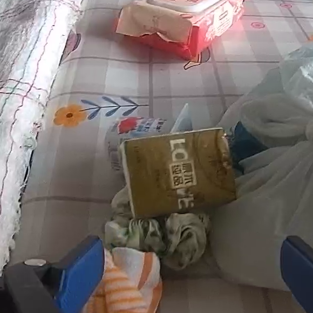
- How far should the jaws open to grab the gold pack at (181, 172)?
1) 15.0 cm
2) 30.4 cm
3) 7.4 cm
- 3
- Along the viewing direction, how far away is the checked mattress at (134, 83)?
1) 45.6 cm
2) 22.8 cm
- 1
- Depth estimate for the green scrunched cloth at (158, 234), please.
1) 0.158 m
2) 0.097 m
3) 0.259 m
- 3
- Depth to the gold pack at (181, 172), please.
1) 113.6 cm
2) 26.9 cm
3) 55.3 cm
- 2
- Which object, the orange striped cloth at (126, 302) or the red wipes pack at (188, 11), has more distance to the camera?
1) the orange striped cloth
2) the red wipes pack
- 2
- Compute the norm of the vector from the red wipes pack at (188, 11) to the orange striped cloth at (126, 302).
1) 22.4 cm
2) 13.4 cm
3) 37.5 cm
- 3
